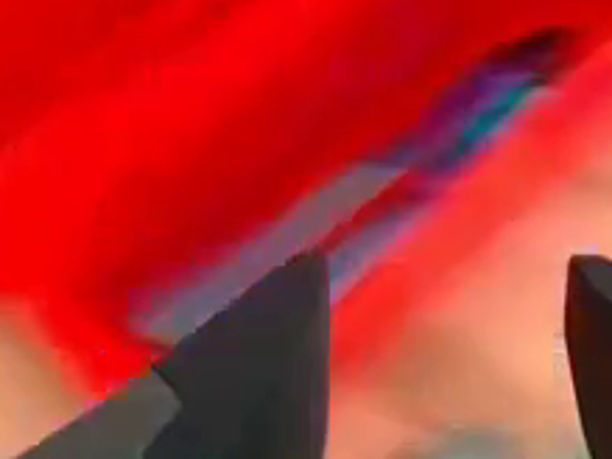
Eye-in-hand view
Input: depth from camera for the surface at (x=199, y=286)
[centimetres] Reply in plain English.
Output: The surface at (x=199, y=286) is at a depth of 36.0 cm.
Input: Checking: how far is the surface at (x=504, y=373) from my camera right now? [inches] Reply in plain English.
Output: From where the picture was taken, the surface at (x=504, y=373) is about 13.4 in away.
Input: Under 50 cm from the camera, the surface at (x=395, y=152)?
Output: Yes.
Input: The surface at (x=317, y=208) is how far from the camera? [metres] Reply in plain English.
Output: The surface at (x=317, y=208) has a depth from the camera of 0.373 m.
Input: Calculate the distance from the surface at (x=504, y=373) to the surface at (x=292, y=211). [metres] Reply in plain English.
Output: From the surface at (x=504, y=373) to the surface at (x=292, y=211) it is 0.106 m.
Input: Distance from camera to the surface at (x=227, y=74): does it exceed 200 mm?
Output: Yes.
